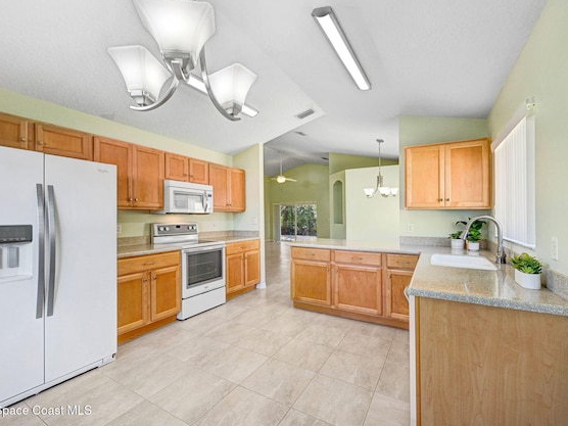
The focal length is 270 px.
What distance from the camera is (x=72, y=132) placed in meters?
2.64

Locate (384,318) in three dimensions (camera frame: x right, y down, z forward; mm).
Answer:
(1161, 1218, 3133)

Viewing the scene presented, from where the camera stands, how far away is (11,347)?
1809 mm

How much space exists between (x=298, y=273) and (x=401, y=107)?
249 centimetres

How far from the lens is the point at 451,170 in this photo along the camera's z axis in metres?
3.03

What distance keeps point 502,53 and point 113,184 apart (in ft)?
10.7

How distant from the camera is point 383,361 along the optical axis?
2414 millimetres

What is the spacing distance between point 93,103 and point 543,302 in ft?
12.8

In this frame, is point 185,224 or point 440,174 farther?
point 185,224

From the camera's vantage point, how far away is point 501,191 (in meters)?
2.50

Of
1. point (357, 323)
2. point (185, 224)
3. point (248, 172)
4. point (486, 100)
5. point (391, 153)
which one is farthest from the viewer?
point (391, 153)

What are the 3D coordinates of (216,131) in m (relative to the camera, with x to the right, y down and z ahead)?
(-1.04, -1.25, 4.09)

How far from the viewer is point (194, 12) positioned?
1.06 m

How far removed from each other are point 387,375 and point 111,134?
12.6 ft

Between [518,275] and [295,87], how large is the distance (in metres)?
2.92

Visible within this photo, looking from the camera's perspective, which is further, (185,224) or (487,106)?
(185,224)

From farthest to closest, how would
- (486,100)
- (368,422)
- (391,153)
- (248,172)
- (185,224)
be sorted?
(391,153)
(248,172)
(185,224)
(486,100)
(368,422)

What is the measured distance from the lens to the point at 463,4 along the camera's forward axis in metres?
1.54

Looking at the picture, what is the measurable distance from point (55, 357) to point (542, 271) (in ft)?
10.9

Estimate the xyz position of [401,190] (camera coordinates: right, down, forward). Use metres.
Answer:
(1.59, -0.30, 3.66)

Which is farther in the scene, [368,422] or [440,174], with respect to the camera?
[440,174]

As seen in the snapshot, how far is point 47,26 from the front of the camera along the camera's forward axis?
1926 mm

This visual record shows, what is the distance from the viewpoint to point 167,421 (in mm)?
1699
